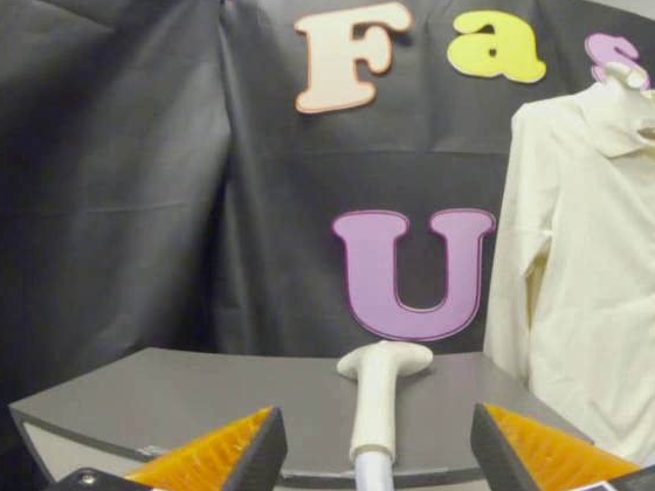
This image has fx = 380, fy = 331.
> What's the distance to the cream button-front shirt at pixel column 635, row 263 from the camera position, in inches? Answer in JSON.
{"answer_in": 13.1}
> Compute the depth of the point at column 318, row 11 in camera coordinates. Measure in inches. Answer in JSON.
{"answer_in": 30.4}
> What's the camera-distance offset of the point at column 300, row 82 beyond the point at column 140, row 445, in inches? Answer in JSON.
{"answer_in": 20.2}
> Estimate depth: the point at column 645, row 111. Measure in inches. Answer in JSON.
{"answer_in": 14.6}
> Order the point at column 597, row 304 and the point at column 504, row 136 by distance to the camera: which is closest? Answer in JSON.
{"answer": "point at column 597, row 304"}
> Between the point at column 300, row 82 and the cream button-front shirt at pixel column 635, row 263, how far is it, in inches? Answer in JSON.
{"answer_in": 28.9}
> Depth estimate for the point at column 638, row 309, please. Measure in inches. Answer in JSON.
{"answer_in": 12.7}
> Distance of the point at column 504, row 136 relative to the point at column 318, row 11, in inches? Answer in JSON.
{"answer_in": 22.3}
